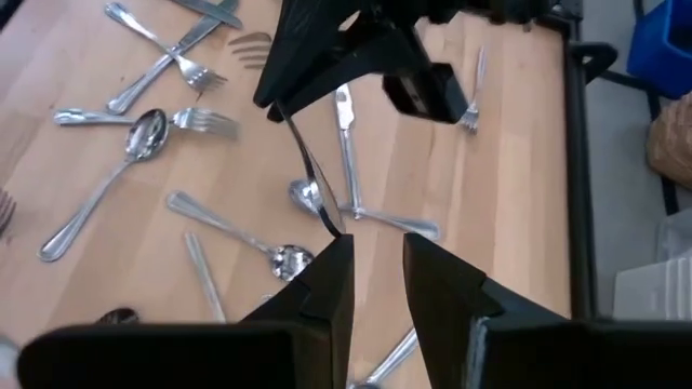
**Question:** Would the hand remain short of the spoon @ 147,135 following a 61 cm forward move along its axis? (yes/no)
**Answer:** No.

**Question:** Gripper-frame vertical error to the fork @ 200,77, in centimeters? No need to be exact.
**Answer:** up by 4

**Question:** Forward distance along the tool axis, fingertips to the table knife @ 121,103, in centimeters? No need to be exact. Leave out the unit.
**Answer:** 30

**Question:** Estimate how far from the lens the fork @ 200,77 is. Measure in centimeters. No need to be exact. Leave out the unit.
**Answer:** 42

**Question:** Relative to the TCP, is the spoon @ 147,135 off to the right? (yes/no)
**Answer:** No.

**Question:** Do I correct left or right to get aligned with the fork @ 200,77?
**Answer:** left

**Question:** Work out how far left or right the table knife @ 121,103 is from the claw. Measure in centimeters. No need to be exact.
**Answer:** left by 26

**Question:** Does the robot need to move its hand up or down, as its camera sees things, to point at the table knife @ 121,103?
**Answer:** up

